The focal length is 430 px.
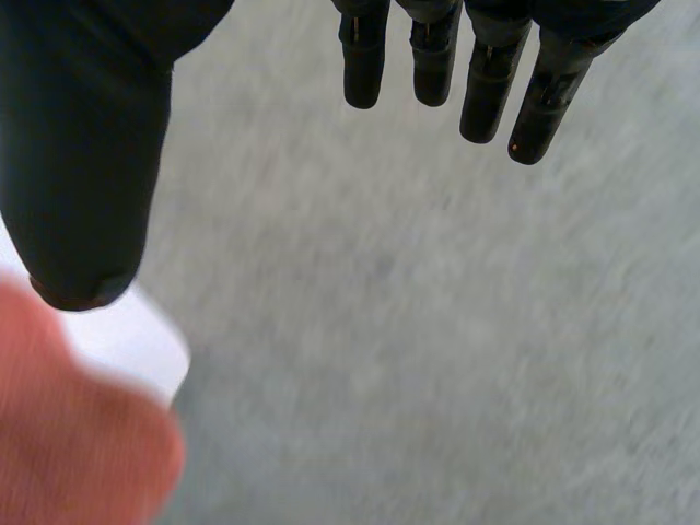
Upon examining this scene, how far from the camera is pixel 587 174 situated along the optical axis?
55.1cm

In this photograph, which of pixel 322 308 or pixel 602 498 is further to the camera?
pixel 602 498

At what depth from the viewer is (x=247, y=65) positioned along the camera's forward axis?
498mm

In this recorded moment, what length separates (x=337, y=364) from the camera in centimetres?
60.0

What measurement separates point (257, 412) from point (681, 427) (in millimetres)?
645

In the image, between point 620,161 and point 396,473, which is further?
point 396,473

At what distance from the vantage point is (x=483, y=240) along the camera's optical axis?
0.566 meters

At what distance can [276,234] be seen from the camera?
55.0 centimetres

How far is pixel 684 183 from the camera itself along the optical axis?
1.839 ft

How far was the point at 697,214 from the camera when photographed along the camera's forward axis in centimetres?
57.2

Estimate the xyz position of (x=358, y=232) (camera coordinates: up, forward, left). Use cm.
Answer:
(3.4, 55.5, -1.5)

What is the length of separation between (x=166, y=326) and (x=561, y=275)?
1.742 feet

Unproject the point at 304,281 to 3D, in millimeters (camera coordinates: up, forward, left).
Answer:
(-30, 567, 55)

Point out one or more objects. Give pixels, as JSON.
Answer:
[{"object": "orange cloth", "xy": [77, 443]}]

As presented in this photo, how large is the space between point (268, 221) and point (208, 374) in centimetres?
23.2

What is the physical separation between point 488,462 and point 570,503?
0.165 meters

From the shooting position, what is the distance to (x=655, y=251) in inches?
22.90
